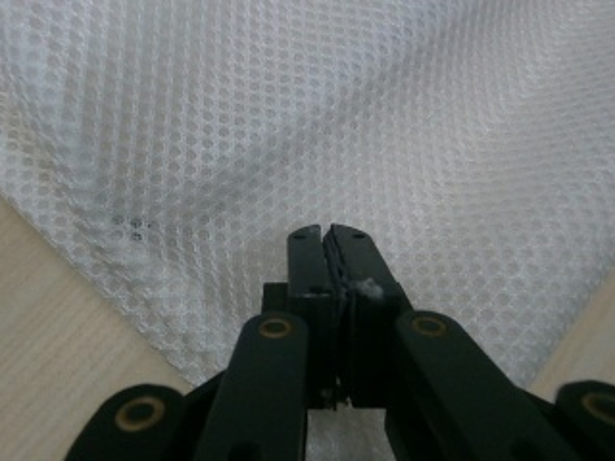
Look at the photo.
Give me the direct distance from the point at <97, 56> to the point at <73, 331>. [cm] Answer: They're about 8.2 cm apart.
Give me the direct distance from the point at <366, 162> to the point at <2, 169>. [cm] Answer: They're about 10.8 cm apart.
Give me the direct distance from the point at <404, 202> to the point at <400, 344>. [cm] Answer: They're about 6.2 cm apart.
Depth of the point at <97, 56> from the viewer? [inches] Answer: About 4.9 in.
